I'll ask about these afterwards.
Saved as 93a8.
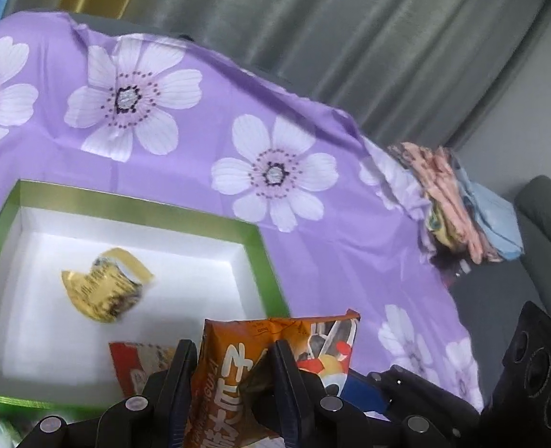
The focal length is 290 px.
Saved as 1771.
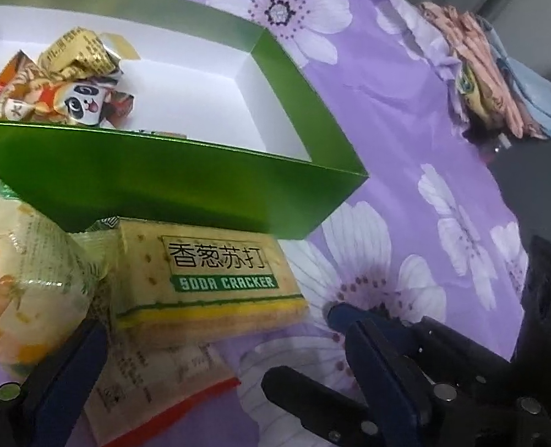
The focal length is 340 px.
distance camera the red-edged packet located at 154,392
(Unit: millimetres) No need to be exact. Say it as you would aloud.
One hundred twenty-two millimetres.
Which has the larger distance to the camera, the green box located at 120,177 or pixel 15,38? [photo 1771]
Pixel 15,38.
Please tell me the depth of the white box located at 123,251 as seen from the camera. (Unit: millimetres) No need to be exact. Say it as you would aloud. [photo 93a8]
Two hundred forty-one millimetres.
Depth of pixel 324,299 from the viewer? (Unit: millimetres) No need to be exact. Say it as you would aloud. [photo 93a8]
Four hundred twenty-five millimetres.
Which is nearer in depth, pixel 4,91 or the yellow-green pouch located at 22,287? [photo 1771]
The yellow-green pouch located at 22,287.
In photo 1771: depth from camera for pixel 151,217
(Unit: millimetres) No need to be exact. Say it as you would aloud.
One hundred sixty-two millimetres.
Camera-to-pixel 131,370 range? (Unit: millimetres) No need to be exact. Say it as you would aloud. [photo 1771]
One hundred twenty millimetres.
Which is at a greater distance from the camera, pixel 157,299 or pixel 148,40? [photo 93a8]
Pixel 148,40.
